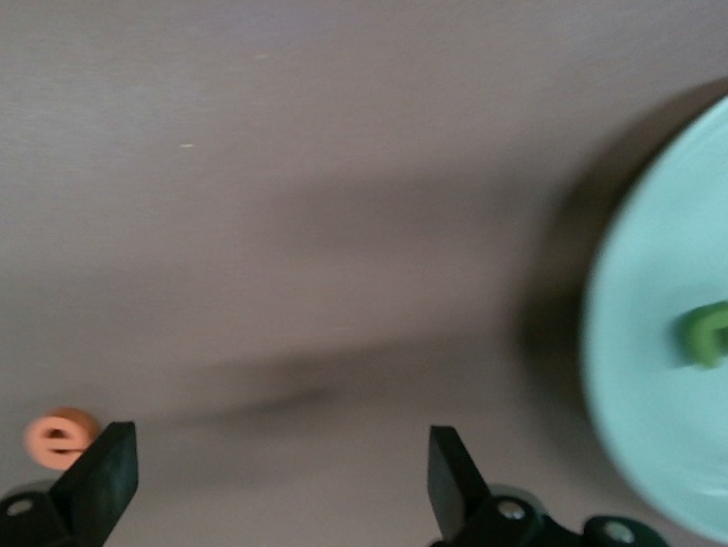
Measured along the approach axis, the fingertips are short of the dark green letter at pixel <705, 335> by 3cm.
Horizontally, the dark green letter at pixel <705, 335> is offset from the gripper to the right.
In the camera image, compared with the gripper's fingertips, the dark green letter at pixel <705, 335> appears higher.
